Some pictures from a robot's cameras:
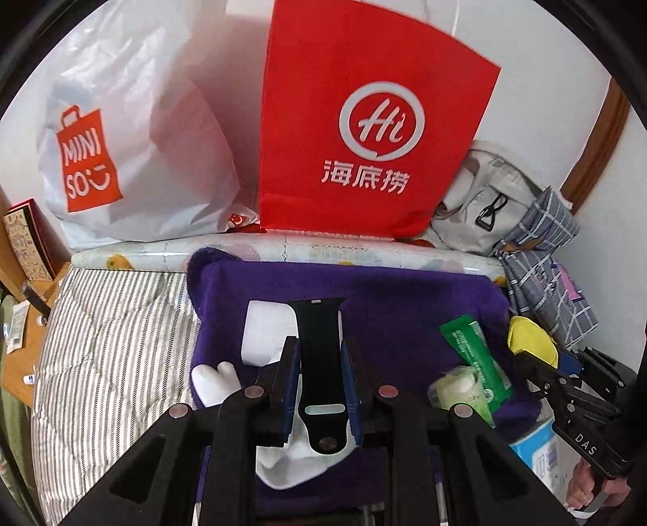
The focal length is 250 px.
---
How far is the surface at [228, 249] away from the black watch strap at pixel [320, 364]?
16.0 cm
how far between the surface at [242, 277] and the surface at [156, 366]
11.8 cm
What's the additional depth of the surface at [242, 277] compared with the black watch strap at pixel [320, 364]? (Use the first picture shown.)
10.0 cm
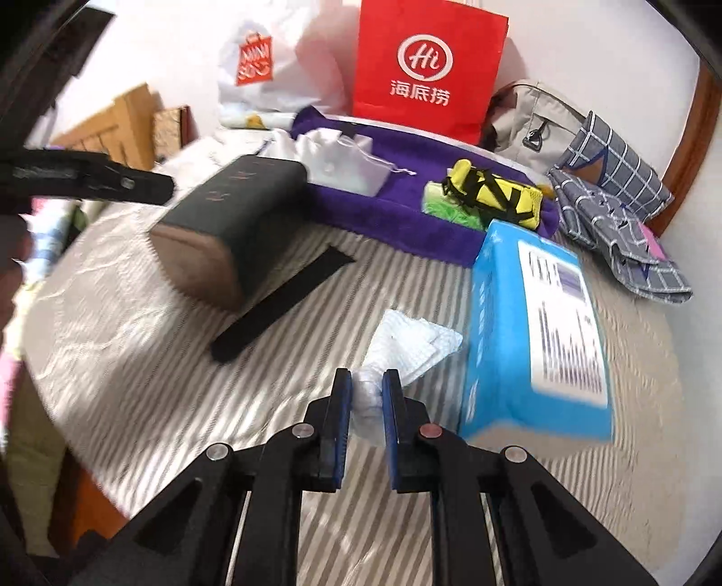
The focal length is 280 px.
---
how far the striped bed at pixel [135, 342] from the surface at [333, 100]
47.9 cm
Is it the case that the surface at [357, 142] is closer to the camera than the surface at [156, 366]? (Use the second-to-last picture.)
no
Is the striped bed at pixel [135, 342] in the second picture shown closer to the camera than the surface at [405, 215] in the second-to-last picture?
yes
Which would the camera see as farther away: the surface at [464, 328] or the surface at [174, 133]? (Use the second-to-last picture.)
the surface at [464, 328]
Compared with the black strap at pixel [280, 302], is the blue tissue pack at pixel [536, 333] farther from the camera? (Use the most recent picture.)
no
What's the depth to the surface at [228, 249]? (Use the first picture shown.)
22.6 cm
